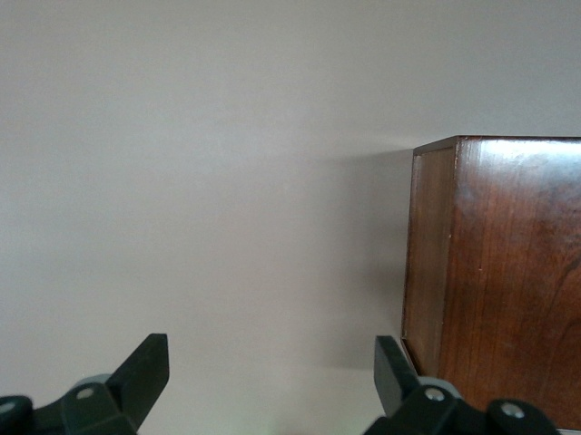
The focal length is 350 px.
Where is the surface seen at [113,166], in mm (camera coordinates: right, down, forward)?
(-339, -104, 657)

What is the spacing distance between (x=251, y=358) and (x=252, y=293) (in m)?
0.132

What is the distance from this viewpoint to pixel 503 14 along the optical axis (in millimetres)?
556

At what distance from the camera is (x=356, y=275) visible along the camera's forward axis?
63.5 cm

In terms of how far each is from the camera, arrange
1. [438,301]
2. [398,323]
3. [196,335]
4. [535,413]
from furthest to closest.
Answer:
[196,335] > [398,323] > [438,301] > [535,413]

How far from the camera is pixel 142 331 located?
0.695m

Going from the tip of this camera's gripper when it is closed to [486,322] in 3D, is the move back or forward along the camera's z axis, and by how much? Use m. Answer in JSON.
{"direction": "forward", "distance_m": 0.246}

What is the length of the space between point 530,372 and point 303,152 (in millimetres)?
447

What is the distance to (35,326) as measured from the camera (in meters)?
0.719

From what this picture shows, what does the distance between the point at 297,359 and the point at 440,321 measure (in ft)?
1.088

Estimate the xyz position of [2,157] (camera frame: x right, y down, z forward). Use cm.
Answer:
(-56.5, -12.5, 67.8)

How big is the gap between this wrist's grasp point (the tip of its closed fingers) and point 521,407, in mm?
99

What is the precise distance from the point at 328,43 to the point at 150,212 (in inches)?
17.28

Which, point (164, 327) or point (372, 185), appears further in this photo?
point (164, 327)

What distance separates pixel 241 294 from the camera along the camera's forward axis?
66.3cm

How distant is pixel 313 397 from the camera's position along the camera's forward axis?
26.53 inches

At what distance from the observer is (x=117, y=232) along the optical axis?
0.674m

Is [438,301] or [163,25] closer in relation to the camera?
[438,301]

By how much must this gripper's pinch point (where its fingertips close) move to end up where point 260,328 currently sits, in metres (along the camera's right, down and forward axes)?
(-0.053, 0.141, 0.504)

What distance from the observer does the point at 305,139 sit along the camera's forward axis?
0.613 m

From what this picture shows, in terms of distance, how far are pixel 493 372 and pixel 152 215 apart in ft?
1.949

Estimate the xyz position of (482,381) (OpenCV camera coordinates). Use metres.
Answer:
(0.228, 0.194, 0.420)

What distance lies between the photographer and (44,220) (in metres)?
0.687

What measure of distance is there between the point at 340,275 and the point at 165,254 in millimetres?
333

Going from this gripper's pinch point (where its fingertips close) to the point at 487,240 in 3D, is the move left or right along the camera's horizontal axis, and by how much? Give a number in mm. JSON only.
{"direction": "right", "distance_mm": 231}

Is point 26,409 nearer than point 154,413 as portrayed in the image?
Yes

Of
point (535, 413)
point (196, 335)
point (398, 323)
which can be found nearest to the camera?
point (535, 413)
